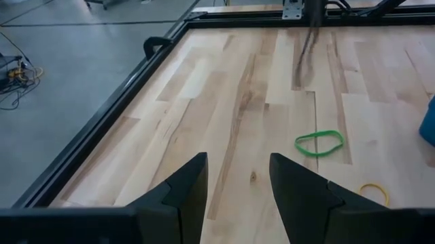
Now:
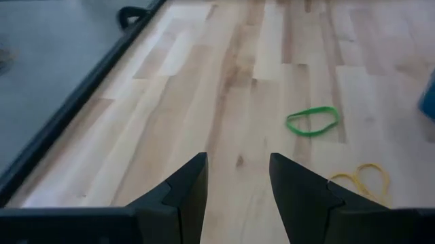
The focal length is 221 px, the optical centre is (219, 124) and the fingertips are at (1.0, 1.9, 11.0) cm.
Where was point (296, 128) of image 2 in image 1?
[305, 149]
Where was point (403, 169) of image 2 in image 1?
[403, 189]
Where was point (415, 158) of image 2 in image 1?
[415, 180]
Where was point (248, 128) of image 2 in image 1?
[261, 148]
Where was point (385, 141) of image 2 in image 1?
[387, 164]
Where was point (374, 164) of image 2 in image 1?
[376, 184]
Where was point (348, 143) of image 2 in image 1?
[353, 164]
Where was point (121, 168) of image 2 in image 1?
[145, 181]
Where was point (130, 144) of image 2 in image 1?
[154, 159]
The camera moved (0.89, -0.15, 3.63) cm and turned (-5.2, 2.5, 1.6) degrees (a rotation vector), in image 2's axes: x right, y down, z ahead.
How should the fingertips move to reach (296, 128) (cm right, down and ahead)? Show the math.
Same point in image 1: (305, 149)
Lens distortion: small
With the camera's turn undone = (305, 149) rotated by (5.2, -2.5, -1.6) degrees = (294, 126)
Shift in x = 294 − 296 = -2 px, too small to triangulate
Depth ≈ 29.2 cm
Right of the camera = (x − centre x) × depth ÷ focal length = (296 − 219) × 29.2 ÷ 221 = 10.2 cm
Down from the camera = (y − centre y) × depth ÷ focal length = (128 − 124) × 29.2 ÷ 221 = 0.5 cm
Offset = (right, down, depth) − fingertips = (10.2, 0.5, 29.2) − (1.0, 1.9, 11.0) = (9.2, -1.4, 18.2) cm
Between the fingers? no
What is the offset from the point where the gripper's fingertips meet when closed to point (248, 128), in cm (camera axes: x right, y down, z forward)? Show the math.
Same point in image 1: (261, 148)
Lens distortion: small
With the camera's turn undone = (261, 148) rotated by (5.2, -2.5, -1.6) degrees = (251, 127)
Shift in x = 251 − 248 = 3 px, too small to triangulate
Depth ≈ 30.2 cm
Right of the camera = (x − centre x) × depth ÷ focal length = (248 − 219) × 30.2 ÷ 221 = 4.0 cm
Down from the camera = (y − centre y) × depth ÷ focal length = (128 − 124) × 30.2 ÷ 221 = 0.5 cm
Offset = (right, down, depth) − fingertips = (4.0, 0.5, 30.2) − (1.0, 1.9, 11.0) = (3.0, -1.4, 19.2) cm
Between the fingers? no
